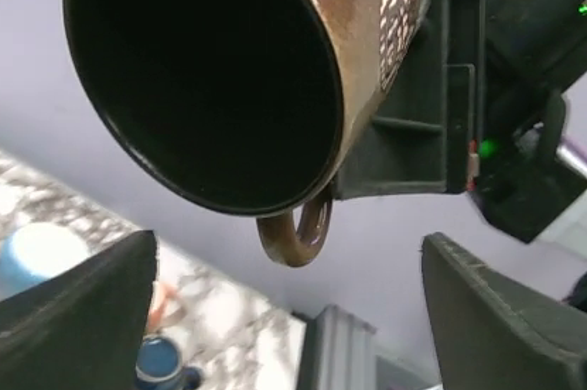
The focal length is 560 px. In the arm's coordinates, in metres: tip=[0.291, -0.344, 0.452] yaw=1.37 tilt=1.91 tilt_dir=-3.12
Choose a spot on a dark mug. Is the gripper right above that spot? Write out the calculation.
Dark mug: pixel (242, 13)
Where the gripper would land: (286, 244)
Offset right in the image ≈ -0.040 m
Offset up in the image ≈ 0.029 m
Image right, in the arm's axes = (cos(yaw), sin(yaw)) = (cos(1.37), sin(1.37)) = (0.199, 0.980)
Image up, in the arm's axes = (-sin(yaw), cos(yaw)) = (-0.980, 0.199)
Move = offset right * image right + offset up * image up = -0.040 * (0.199, 0.980) + 0.029 * (-0.980, 0.199) = (-0.036, -0.033) m
New position = tip + move = (0.291, -0.344) + (-0.036, -0.033) = (0.255, -0.377) m
Distance to move = sqrt((-0.036)^2 + (-0.033)^2) = 0.049 m
Lined up (within 0.02 m)? 0.049 >= 0.02, so no
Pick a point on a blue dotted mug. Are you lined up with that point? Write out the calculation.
Blue dotted mug: pixel (163, 379)
Where the gripper would land: (286, 244)
Offset right in the image ≈ 0.052 m (measured in the arm's xy plane; from this camera angle, the point appears left of the landing spot)
Offset up in the image ≈ 0.240 m (measured in the arm's xy plane; from this camera angle, the point appears below the landing spot)
Image right, in the arm's axes = (cos(yaw), sin(yaw)) = (cos(1.37), sin(1.37)) = (0.199, 0.980)
Image up, in the arm's axes = (-sin(yaw), cos(yaw)) = (-0.980, 0.199)
Move = offset right * image right + offset up * image up = 0.052 * (0.199, 0.980) + 0.240 * (-0.980, 0.199) = (-0.225, 0.099) m
New position = tip + move = (0.291, -0.344) + (-0.225, 0.099) = (0.066, -0.245) m
Distance to move = sqrt((-0.225)^2 + 0.099^2) = 0.246 m
Lined up (within 0.02 m)? 0.246 >= 0.02, so no
